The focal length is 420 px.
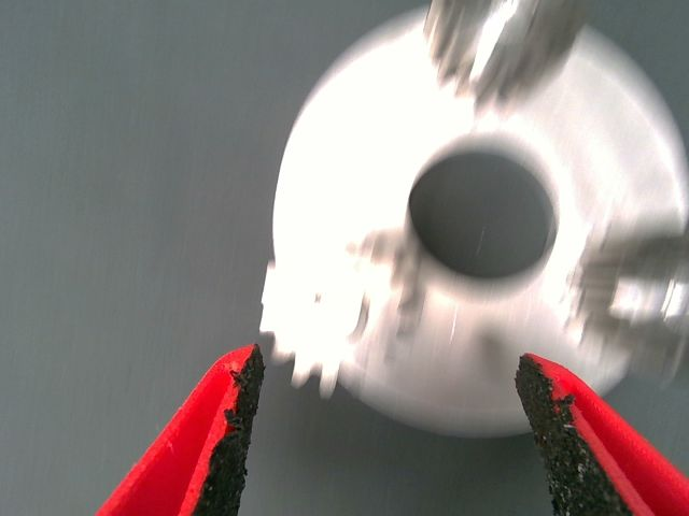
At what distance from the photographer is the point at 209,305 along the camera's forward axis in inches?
5.51

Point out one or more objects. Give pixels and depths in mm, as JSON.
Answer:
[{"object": "gear", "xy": [324, 324], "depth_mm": 139}, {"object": "disc", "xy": [355, 194], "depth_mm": 140}]

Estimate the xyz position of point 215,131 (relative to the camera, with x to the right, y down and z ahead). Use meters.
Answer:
(-0.046, -0.044, 0.142)

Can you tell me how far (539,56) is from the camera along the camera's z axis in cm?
13.2

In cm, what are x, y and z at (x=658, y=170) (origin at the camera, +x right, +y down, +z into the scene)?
(10.2, -3.0, 13.7)

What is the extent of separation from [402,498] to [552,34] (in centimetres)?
15.5

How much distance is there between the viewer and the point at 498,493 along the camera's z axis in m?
0.139

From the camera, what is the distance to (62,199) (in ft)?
0.461

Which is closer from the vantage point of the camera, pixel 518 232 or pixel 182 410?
pixel 182 410

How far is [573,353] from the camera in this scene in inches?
5.46

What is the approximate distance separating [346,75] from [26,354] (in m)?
0.143

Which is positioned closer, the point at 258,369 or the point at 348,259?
the point at 258,369

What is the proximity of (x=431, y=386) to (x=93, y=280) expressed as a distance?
119mm

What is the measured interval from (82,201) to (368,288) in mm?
101

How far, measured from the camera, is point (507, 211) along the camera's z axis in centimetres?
14.1

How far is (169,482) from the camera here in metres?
0.064

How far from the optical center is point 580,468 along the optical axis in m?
0.070
